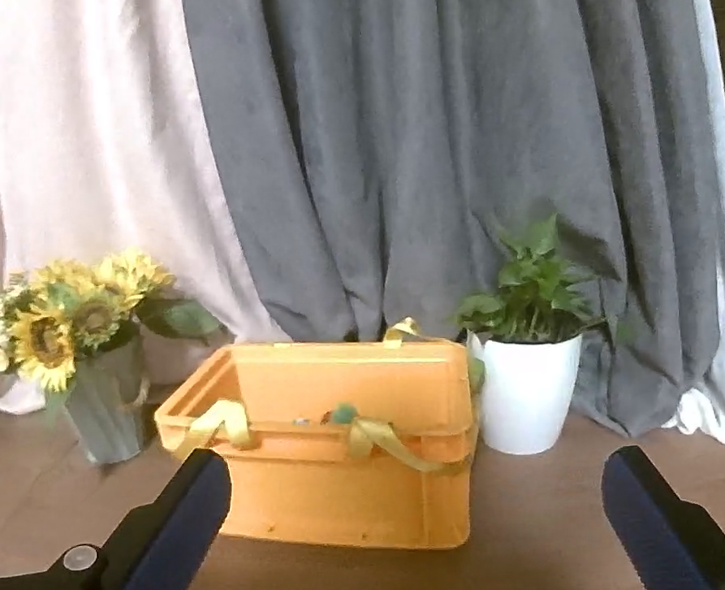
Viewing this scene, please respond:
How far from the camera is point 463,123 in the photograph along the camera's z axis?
0.642 metres

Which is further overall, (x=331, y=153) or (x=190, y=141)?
(x=190, y=141)

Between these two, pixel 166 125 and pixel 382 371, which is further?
pixel 166 125

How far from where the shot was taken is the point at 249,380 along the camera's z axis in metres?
0.594

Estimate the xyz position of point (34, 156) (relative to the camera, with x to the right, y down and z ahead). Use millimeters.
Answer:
(-491, -205, 606)

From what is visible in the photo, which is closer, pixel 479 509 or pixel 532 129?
pixel 479 509

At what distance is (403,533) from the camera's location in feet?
1.429

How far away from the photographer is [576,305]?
0.514 metres

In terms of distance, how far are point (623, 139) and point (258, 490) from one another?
0.541 metres

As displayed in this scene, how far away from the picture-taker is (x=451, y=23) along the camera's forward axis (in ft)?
1.894

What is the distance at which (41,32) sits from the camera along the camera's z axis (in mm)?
552

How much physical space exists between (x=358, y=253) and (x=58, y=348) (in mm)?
403

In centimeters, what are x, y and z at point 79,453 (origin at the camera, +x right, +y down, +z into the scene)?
(-41.4, 22.2, 61.5)

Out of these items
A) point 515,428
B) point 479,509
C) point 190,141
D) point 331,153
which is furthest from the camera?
point 190,141

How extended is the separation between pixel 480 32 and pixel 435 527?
1.922 feet

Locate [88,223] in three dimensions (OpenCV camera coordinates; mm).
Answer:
(-405, -105, 652)

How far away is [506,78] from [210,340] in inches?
21.31

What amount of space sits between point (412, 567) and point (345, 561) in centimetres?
6.4

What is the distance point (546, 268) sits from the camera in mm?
486

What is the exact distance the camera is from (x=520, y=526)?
446 millimetres

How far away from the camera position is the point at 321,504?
43.7 centimetres

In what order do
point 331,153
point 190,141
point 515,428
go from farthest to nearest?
point 190,141, point 331,153, point 515,428

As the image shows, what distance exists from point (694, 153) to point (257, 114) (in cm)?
52.6
